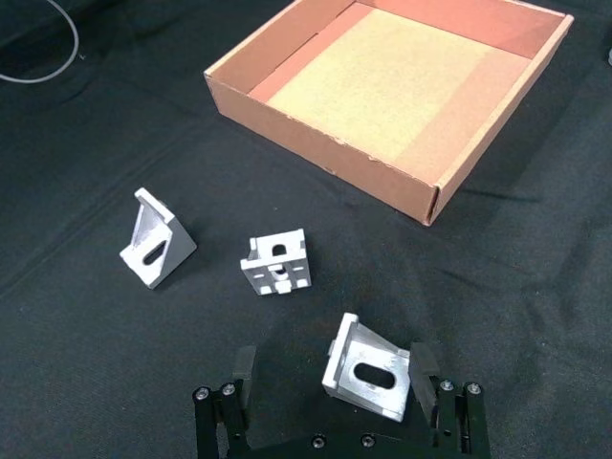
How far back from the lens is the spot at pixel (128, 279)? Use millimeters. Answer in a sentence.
It's 249 mm away.
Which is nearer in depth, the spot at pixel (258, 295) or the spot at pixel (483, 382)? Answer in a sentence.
The closer one is the spot at pixel (483, 382).
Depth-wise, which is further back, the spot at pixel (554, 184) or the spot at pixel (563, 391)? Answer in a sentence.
That's the spot at pixel (554, 184).
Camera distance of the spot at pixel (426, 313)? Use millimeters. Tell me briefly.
Close to 219 mm.
